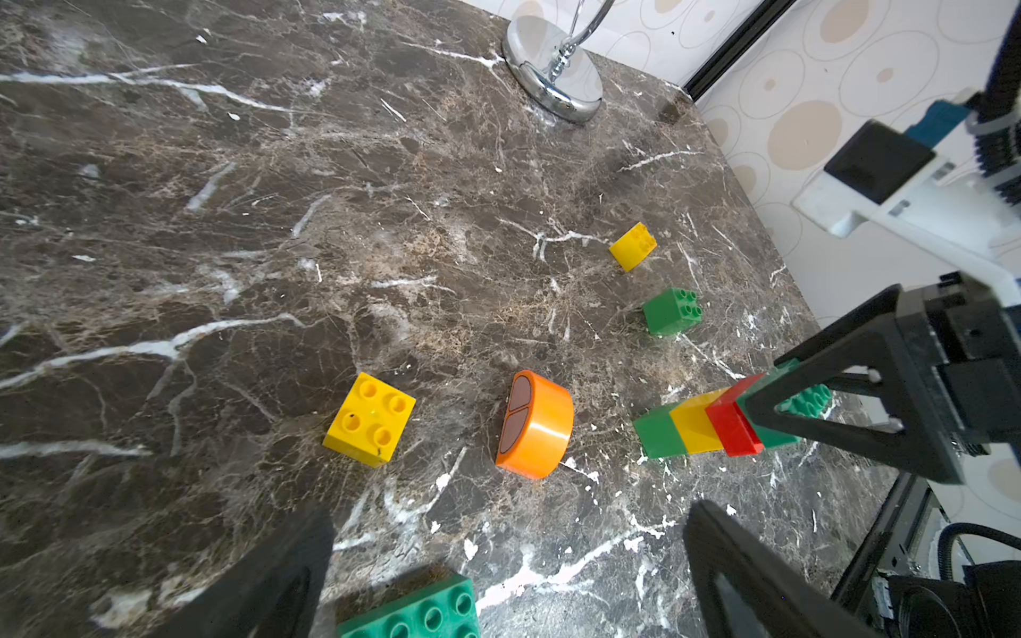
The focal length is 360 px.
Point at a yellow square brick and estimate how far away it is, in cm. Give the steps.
Location: (368, 418)
Edges: (340, 407), (400, 437)
Size in the image = sqrt((400 - 340)^2 + (437 - 407)^2) = 67 px
Actual size: about 3.2 cm
Distance from the camera = focal length * actual size / size in the image = 360 * 3.2 / 67 = 17.2 cm
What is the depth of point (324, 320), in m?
0.218
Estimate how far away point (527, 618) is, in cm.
21.1
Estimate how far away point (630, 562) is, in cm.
25.8
